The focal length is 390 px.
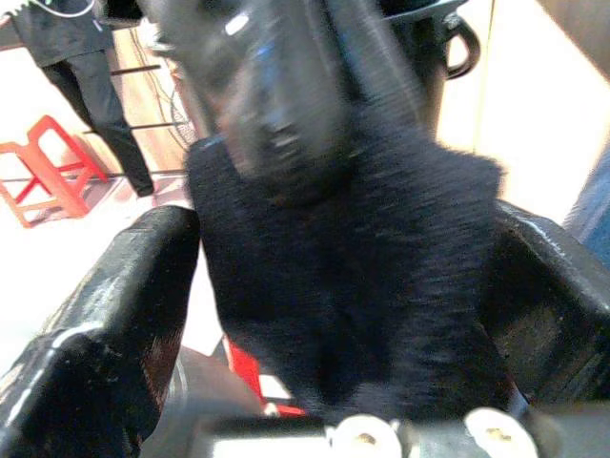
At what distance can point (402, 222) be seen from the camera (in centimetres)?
7.3

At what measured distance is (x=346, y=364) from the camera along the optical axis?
0.314 feet

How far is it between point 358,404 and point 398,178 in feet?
0.188

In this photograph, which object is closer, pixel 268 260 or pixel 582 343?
pixel 582 343

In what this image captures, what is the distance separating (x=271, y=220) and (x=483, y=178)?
0.045 m

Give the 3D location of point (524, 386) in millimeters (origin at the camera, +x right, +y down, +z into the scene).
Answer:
(42, 31, 74)

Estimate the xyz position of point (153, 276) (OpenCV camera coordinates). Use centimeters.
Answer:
(-2.7, 0.9, 6.7)

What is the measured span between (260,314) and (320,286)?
0.065ft

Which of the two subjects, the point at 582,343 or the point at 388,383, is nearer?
the point at 582,343

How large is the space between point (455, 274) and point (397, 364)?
2.4 centimetres

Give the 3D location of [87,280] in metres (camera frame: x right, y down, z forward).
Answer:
(-0.037, 0.009, 0.065)

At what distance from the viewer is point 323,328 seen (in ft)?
0.313

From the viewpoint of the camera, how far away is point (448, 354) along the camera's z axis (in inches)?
3.04

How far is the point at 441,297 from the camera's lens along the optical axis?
0.074 m

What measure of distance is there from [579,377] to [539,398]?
10mm

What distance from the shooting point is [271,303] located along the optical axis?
0.321 ft

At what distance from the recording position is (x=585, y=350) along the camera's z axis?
0.200 ft

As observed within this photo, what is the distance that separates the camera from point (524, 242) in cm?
7.3

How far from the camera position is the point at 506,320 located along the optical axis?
0.076 meters

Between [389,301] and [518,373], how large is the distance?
2.8cm
